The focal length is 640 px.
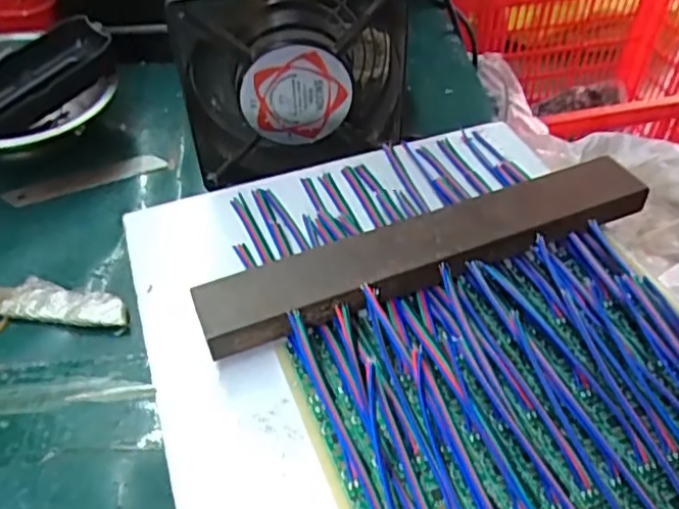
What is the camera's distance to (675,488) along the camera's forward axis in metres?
0.220

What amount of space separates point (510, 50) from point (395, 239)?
4.832 ft

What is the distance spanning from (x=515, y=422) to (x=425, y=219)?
0.094m

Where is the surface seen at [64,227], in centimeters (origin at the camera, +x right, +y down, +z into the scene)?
(-15.7, -1.6, 36.3)

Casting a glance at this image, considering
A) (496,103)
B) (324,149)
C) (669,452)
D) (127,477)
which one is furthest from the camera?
(496,103)

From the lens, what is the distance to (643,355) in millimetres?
260

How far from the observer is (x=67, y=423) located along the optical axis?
27.9cm

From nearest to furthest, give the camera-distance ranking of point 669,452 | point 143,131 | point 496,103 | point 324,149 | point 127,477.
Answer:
point 669,452 < point 127,477 < point 324,149 < point 143,131 < point 496,103

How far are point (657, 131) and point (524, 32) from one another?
0.607 metres

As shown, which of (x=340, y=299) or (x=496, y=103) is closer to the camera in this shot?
(x=340, y=299)

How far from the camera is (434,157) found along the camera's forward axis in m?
0.345

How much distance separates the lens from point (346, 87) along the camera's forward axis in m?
0.344

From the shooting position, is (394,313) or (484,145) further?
(484,145)

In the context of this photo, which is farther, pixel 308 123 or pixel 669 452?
pixel 308 123

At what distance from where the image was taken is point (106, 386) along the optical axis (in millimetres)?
293

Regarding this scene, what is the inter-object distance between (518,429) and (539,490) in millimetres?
23

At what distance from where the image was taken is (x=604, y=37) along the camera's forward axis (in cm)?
164.4

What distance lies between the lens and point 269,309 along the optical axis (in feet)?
0.827

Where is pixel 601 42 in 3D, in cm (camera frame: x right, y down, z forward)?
(64.4, -52.0, 158.4)

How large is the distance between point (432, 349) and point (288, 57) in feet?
0.553

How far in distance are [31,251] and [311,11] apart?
0.665 feet

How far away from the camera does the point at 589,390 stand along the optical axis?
24.7 cm

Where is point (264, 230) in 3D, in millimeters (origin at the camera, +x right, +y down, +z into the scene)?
(-36, -12, 308)
